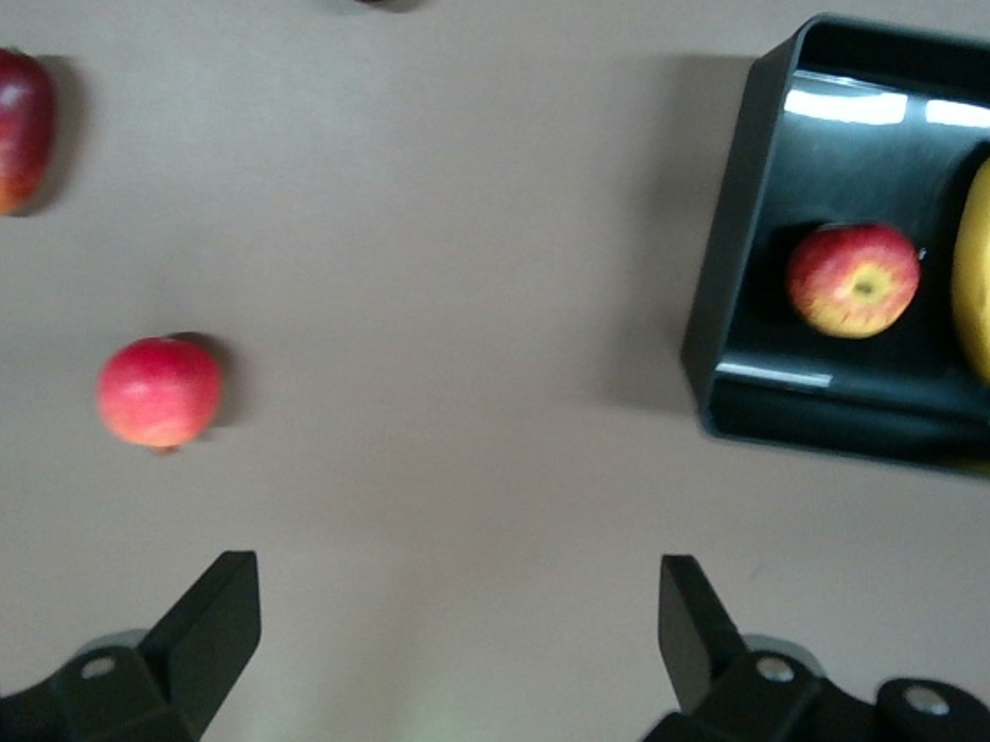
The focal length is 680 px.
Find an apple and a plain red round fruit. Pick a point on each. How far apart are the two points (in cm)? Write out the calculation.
Apple: at (853, 276), depth ≈ 41.8 cm
Plain red round fruit: at (162, 385), depth ≈ 46.0 cm
Offset in the image plane ≈ 45.2 cm
Depth offset = 46.0 − 41.8 = 4.2 cm
Total distance = √(offset in the image plane² + depth offset²) = √(45.2² + 4.2²) = 45.4 cm
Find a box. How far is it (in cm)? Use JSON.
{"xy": [869, 122], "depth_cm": 45.5}
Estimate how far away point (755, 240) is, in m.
0.48
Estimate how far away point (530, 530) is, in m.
0.55
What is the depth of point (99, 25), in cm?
45.6
